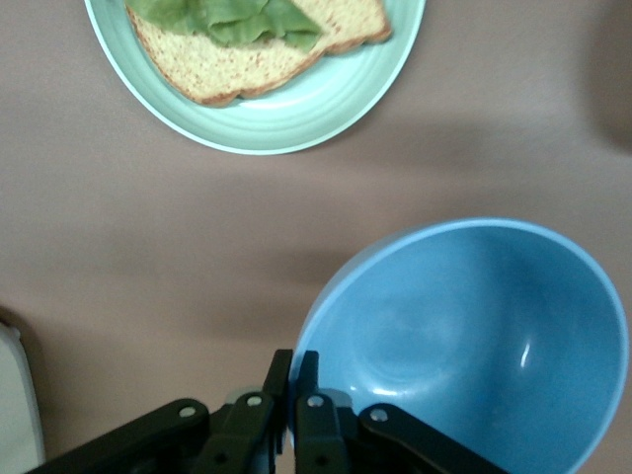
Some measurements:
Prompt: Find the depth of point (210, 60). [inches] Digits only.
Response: 9.2

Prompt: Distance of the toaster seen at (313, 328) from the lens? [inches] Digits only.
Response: Toaster not found.

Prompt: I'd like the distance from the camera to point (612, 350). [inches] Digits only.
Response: 5.5

